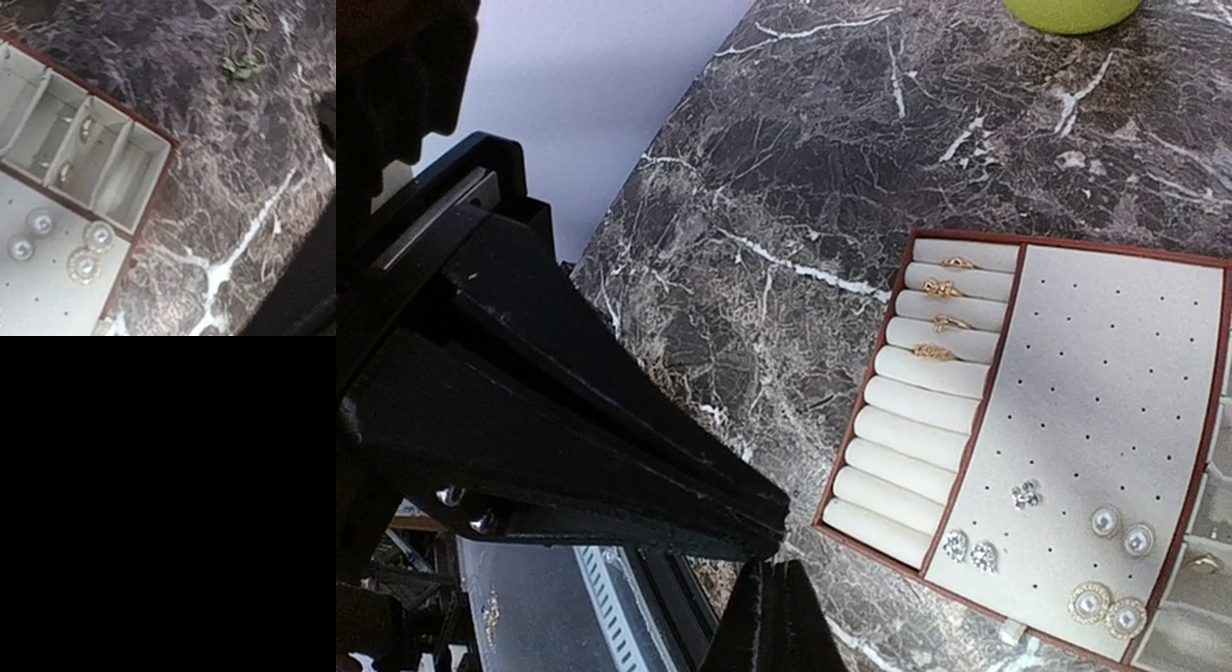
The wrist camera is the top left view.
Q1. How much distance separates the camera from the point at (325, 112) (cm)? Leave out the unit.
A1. 11.1

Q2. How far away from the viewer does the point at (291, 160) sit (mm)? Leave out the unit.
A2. 328

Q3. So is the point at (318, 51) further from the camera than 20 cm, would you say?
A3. Yes.

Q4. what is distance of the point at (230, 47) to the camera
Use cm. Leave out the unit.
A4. 32.7

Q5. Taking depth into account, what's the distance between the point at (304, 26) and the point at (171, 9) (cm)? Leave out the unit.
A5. 13.0

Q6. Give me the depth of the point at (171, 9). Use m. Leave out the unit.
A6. 0.311

